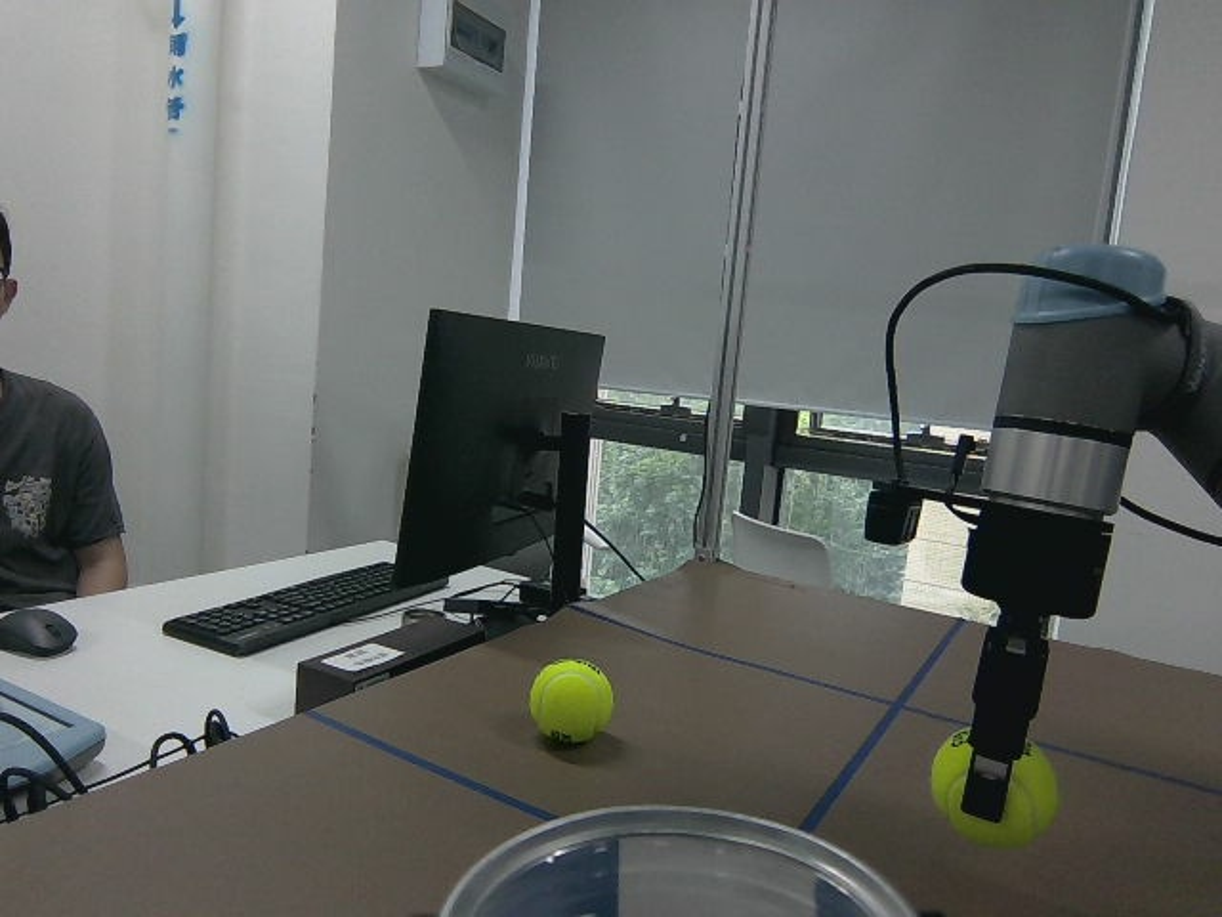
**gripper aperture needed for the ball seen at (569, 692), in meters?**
The ball seen at (569, 692): about 0.068m.

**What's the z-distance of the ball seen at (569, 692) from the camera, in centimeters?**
I'd say 70.9cm.

